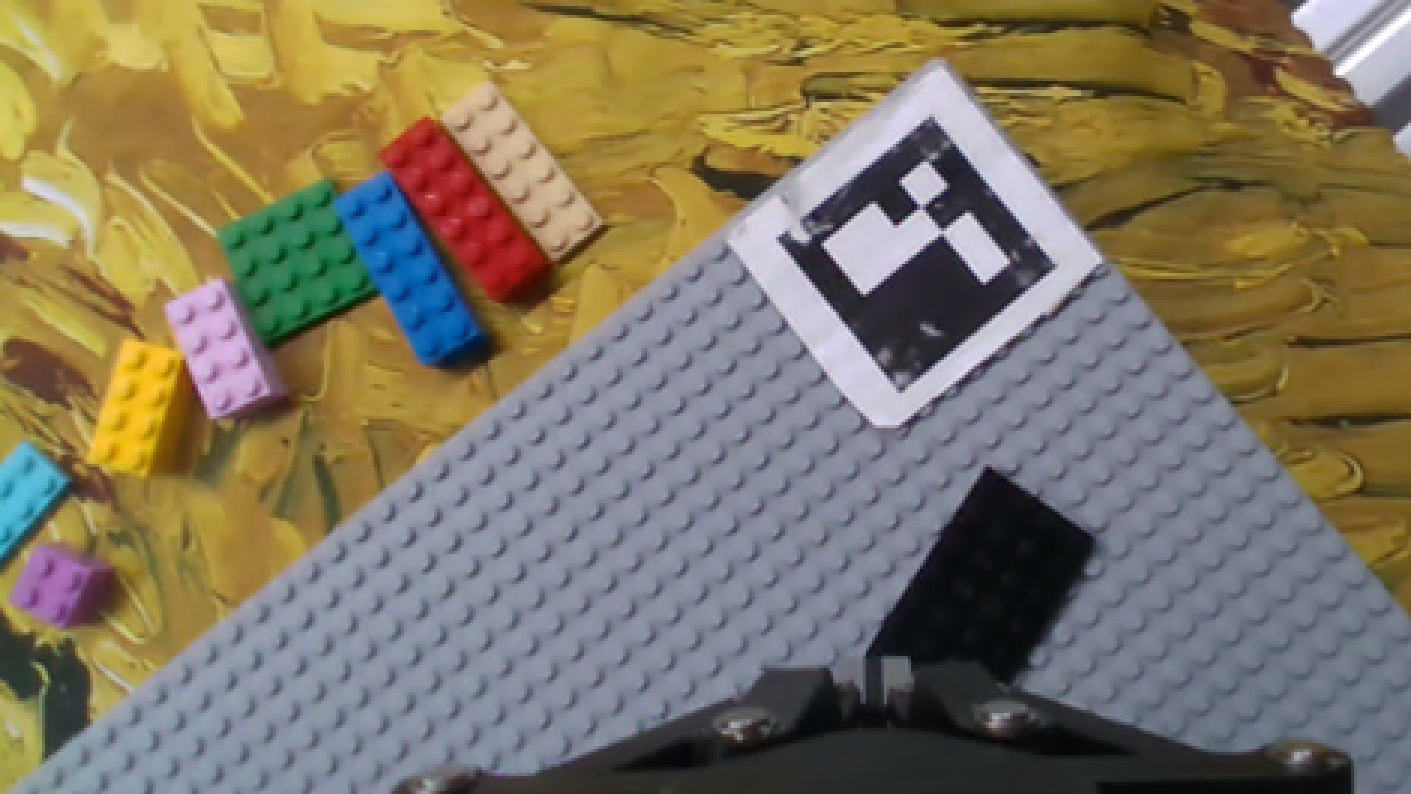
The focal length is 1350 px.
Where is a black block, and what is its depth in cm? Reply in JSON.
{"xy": [978, 579], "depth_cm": 32.4}
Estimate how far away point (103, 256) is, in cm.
34.7
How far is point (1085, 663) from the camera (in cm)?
32.4
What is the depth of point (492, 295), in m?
0.334
